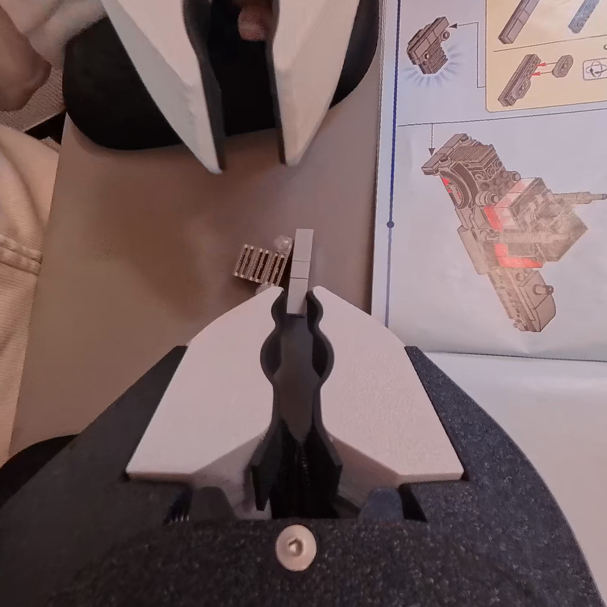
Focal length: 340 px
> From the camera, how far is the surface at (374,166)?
~16.5 cm
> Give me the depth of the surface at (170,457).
~6.5 cm
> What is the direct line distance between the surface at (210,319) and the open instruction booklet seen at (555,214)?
~15.9 cm
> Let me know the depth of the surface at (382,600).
~4.4 cm
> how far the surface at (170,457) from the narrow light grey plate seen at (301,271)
~9.5 cm
